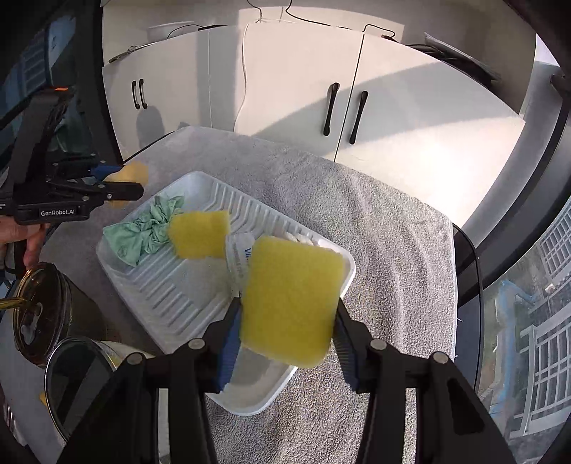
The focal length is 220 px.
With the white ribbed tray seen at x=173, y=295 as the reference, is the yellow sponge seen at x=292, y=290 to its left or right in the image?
right
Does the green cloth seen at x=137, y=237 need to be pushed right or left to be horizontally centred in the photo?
right
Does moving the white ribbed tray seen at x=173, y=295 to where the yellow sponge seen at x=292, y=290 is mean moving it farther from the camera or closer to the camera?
closer
